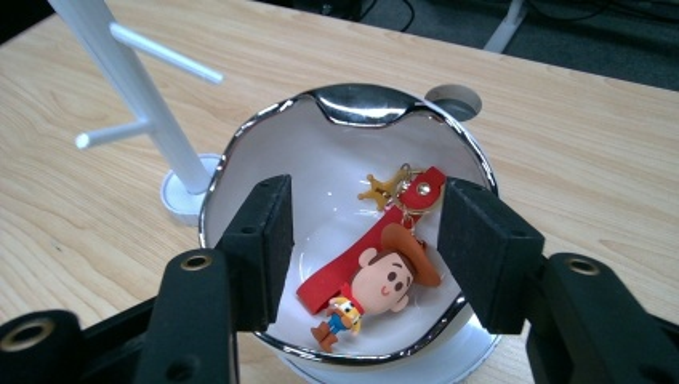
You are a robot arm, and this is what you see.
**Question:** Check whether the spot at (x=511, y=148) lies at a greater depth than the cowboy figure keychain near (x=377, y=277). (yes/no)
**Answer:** Yes.

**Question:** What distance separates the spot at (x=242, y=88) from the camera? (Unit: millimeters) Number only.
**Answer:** 347

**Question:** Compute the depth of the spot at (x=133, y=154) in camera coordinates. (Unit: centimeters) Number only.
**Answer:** 30.9

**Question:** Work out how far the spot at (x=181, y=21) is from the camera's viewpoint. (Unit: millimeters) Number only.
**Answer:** 432

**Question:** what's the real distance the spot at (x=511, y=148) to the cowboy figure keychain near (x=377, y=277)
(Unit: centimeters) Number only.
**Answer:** 17.5

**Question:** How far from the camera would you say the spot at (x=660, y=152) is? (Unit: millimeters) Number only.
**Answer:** 260

